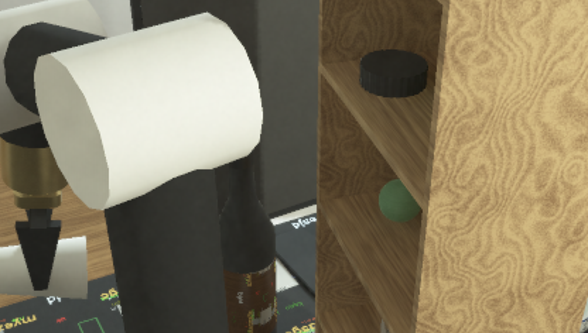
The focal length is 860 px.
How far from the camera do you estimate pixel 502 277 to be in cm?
65.2

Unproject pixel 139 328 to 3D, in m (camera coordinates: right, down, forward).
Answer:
(-0.119, 0.124, 0.656)

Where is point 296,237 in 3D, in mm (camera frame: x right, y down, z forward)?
(3, 111, 1328)

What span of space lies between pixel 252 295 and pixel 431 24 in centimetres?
42.3

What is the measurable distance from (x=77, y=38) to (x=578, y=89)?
1.234ft

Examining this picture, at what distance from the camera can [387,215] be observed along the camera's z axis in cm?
82.5

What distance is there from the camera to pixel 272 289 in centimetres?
107.0

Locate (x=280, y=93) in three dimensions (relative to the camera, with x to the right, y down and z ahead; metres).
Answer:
(-0.017, -0.092, 1.097)

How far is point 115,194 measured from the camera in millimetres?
552

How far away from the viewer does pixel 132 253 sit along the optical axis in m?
0.617

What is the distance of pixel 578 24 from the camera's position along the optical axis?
0.551m

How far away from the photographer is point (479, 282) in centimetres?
64.8

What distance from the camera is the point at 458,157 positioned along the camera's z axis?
578 millimetres

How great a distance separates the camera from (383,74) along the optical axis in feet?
2.400
